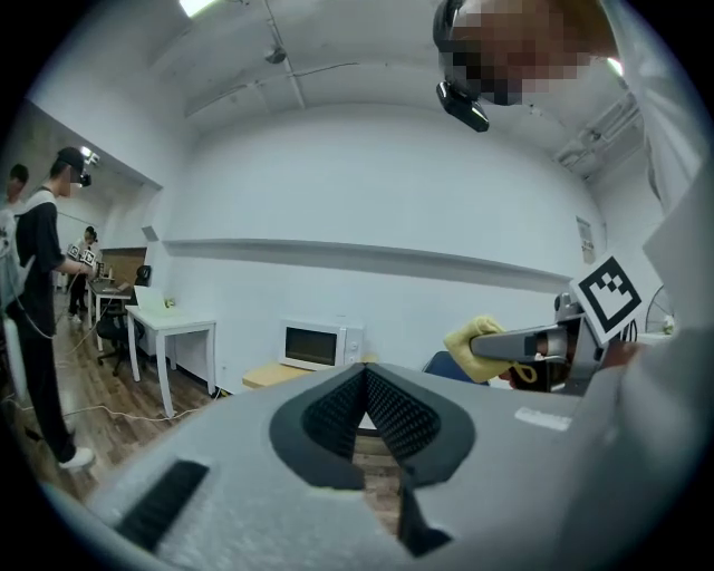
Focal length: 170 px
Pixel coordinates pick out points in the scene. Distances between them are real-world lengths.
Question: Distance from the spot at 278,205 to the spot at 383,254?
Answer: about 101.8 centimetres

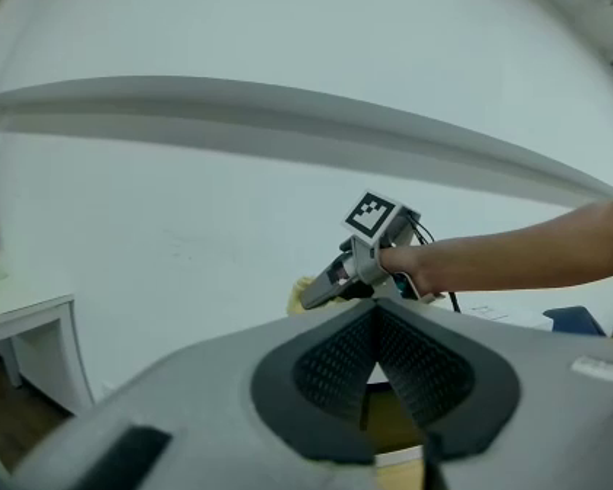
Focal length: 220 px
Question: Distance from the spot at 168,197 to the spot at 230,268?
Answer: about 31.2 centimetres

